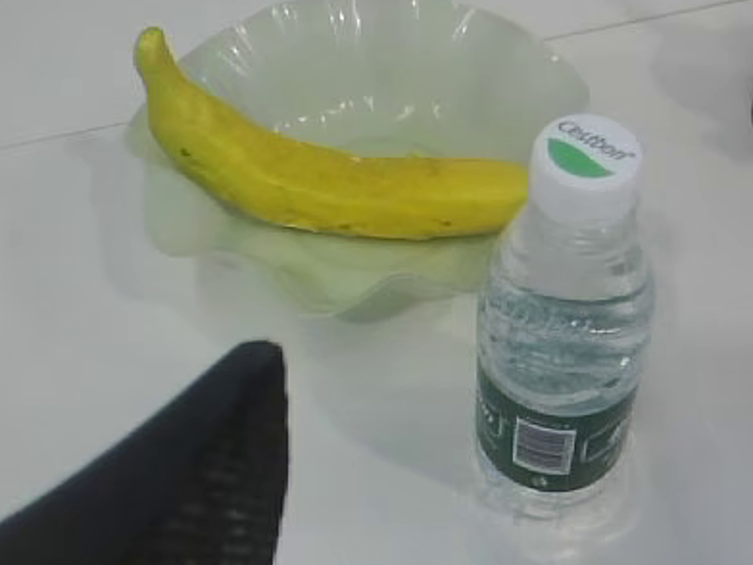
First claim: the banana is nearer the camera than the bottle seen at (565, 298). Second claim: the bottle seen at (565, 298) is nearer the camera than the banana. Which is true, the second claim or the first claim?
A. the first claim
B. the second claim
=> B
If the picture were mirrored horizontally, on which side of the bottle seen at (565, 298) would the banana show up, left or right?
A. right
B. left
=> A
In image terms, which way, right or left, should the gripper shift to go from the banana over to the bottle seen at (565, 298)?
A. right
B. left
=> A
With only the camera's flash as light, would the bottle seen at (565, 298) receive more flash light than the banana?
A. yes
B. no
=> A
